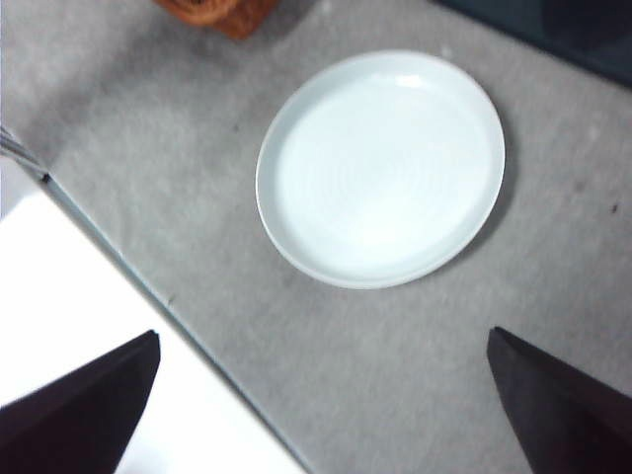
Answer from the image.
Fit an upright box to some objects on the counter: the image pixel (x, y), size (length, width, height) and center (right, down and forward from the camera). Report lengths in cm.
- white plate: [382, 167], [18.4, 18.0, 1.7], [4.3, -5.3, 33.8] cm

